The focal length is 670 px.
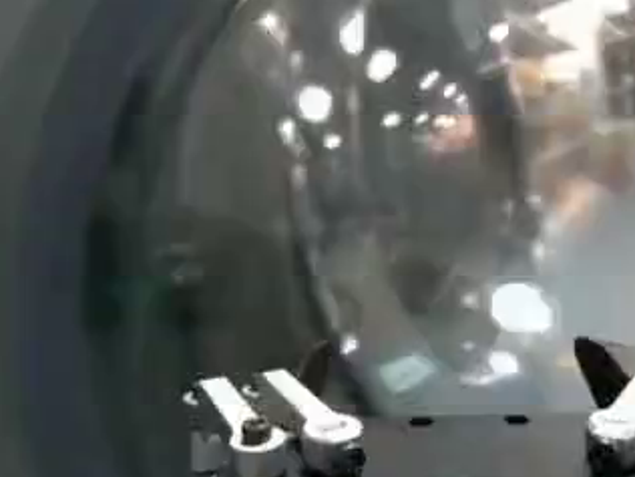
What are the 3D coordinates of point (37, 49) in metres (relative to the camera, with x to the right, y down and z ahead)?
(-0.094, -0.065, 0.243)

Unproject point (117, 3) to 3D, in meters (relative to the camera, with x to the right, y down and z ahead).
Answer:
(-0.071, -0.085, 0.249)

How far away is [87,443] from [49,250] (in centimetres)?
7.6

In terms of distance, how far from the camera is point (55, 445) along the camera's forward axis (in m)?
0.27

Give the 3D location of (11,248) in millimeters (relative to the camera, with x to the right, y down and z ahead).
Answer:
(-106, 3, 255)

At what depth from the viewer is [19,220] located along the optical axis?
255 millimetres

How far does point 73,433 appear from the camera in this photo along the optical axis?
0.27 m

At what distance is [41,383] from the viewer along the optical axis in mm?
265

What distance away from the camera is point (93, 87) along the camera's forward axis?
0.837 ft

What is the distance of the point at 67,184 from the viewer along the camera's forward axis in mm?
260

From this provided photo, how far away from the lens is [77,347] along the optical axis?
271mm

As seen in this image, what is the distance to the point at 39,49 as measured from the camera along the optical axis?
0.24 meters

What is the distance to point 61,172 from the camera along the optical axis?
10.15 inches
